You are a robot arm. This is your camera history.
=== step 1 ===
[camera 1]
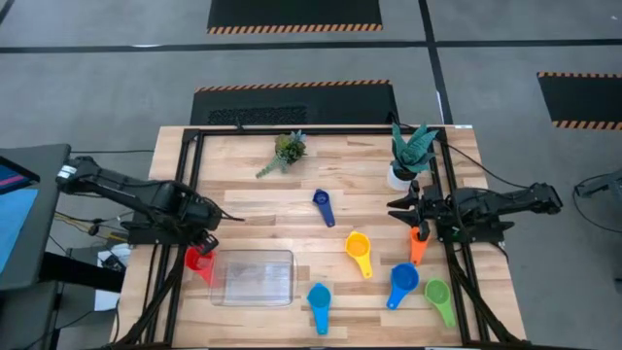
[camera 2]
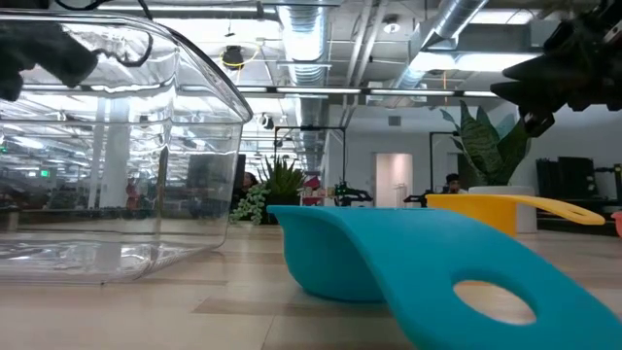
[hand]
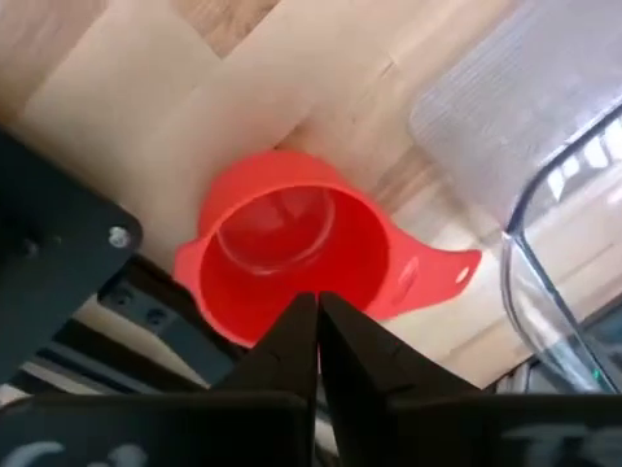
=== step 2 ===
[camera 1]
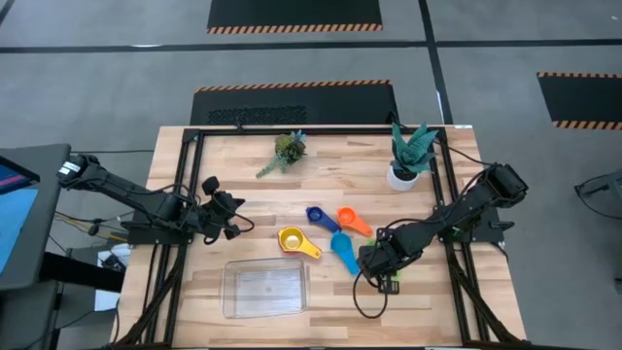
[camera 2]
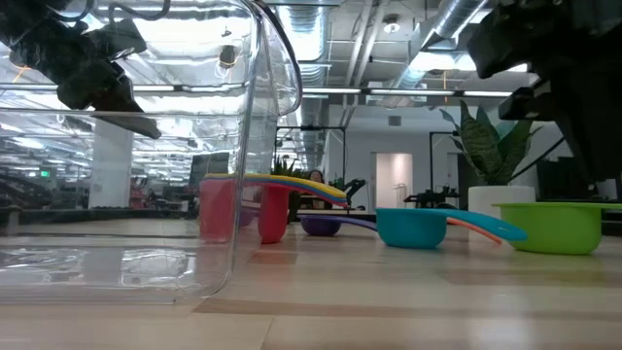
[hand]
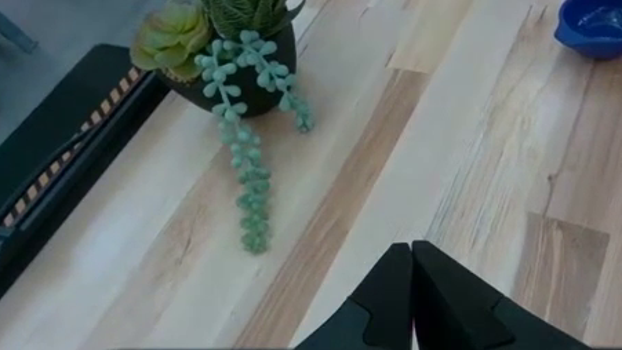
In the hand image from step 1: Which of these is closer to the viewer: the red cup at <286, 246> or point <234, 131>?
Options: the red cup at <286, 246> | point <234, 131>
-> point <234, 131>
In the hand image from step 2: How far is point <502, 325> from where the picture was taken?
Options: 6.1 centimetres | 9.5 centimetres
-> 6.1 centimetres
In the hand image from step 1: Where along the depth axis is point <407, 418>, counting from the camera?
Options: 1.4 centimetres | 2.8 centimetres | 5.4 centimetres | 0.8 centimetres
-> 5.4 centimetres
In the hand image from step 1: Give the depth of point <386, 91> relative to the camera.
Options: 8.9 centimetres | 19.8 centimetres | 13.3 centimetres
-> 19.8 centimetres
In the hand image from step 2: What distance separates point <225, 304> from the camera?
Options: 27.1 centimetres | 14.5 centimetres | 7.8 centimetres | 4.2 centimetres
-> 27.1 centimetres
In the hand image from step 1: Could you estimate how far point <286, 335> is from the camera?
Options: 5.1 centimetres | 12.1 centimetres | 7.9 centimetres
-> 7.9 centimetres
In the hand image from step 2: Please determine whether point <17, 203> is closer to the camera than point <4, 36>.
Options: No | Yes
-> Yes
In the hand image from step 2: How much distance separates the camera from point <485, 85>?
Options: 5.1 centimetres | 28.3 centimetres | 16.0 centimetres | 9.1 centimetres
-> 28.3 centimetres
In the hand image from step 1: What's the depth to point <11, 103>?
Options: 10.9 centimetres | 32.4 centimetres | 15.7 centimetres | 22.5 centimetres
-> 15.7 centimetres
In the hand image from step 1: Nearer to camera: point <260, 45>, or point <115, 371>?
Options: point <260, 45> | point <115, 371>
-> point <260, 45>
